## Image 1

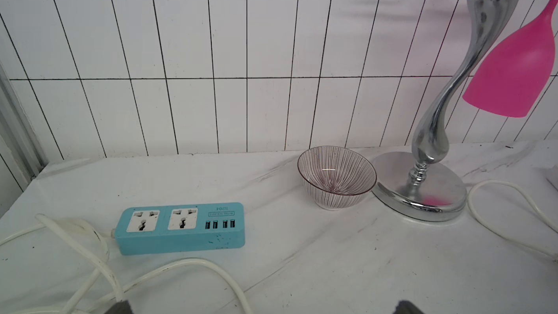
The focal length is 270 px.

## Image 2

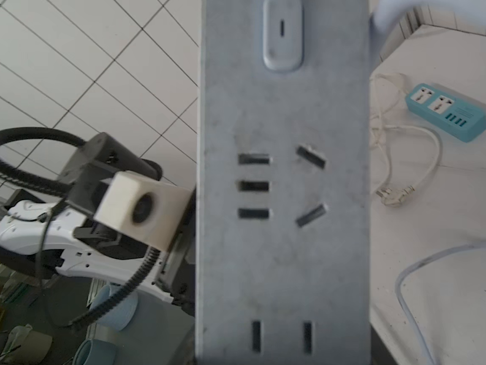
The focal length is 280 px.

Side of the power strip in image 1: left.
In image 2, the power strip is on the right.
